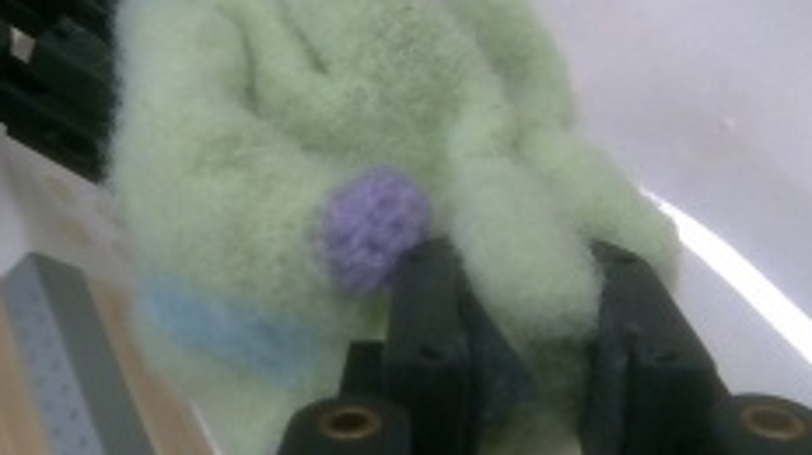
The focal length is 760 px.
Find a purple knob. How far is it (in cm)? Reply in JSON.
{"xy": [372, 225], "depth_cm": 9.4}
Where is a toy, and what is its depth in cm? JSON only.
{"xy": [299, 127], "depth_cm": 10.8}
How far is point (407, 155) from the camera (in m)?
0.11
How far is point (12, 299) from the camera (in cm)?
15.4
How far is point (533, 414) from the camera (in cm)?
9.3
